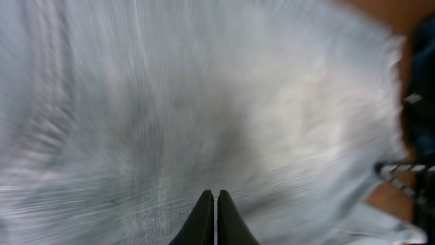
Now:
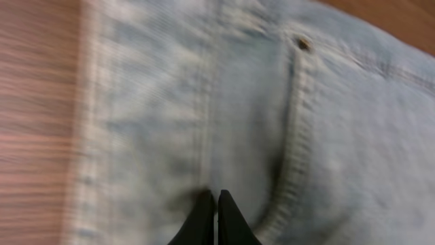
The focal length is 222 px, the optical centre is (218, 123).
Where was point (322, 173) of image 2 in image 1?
[135, 94]
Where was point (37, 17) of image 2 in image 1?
out of view
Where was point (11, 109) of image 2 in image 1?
out of view
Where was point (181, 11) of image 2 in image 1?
out of view
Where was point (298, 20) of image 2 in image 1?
out of view
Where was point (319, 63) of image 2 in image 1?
out of view
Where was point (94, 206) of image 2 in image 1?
out of view
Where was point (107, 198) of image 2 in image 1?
out of view
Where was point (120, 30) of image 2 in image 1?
out of view
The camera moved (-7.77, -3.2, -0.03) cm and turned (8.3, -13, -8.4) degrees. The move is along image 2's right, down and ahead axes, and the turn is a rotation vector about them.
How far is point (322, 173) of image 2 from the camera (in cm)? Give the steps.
In image 1: (135, 94)
Lens distortion: small
Corrected for the turn = (135, 94) rotated by (-8.3, 13, 8.4) degrees = (192, 120)
Disparity in x = 192 - 322 = -130 px
Pixels from centre = 192 - 218 = -26 px
Depth = (focal length * move right - pixels from centre * move ahead) / disparity = (222 * (-7.77) - (-26) * (-0.03)) / (-130) = (-1724.94 - 0.78) / (-130) = -1725.72 / (-130) = 13.3 cm
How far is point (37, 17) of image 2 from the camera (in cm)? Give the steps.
In image 1: out of view, so can't triangulate
Depth ~ 8.5 cm
